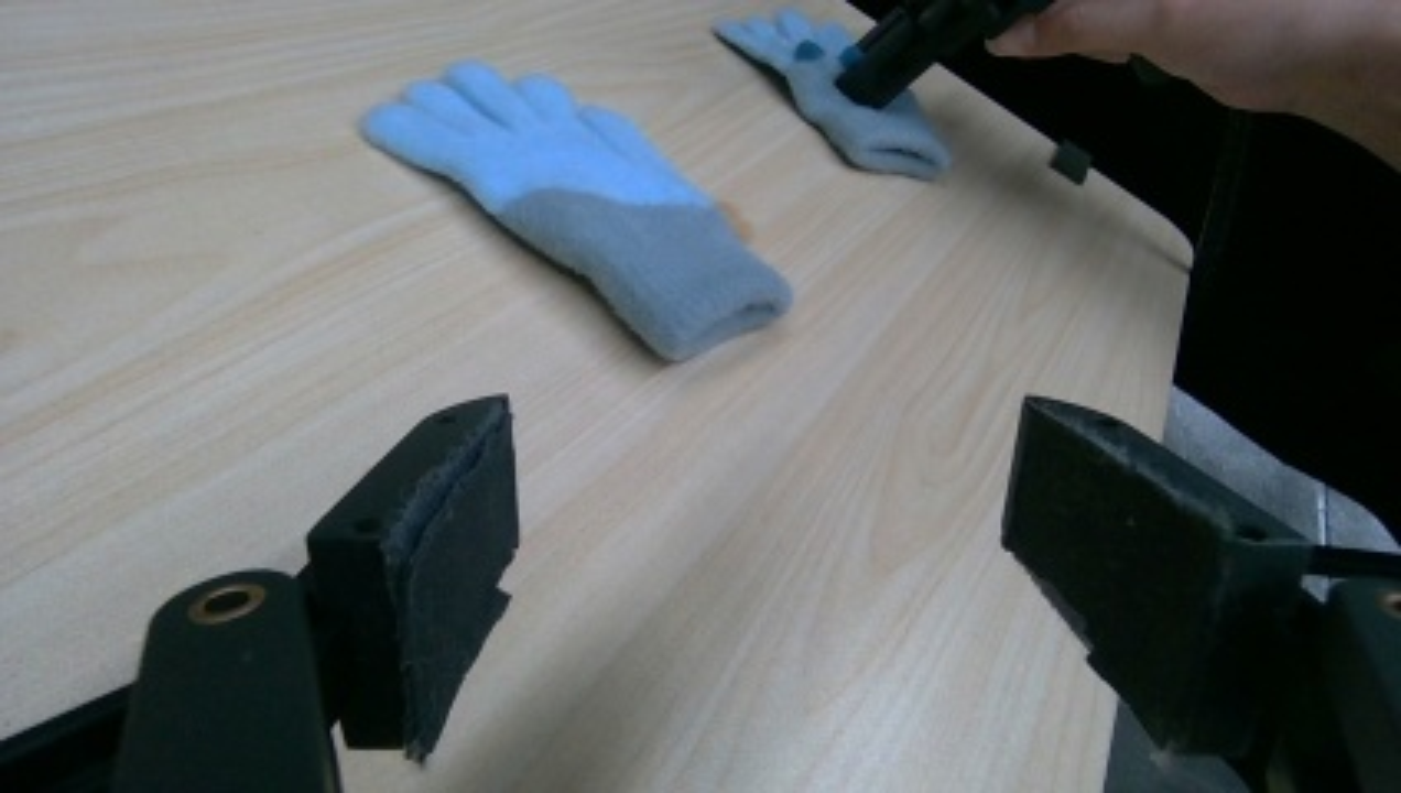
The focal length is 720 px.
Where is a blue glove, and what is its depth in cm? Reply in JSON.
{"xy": [563, 170], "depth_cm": 21.6}
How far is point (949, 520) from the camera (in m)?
0.199
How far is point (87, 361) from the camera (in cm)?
14.1
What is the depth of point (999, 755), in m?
0.160
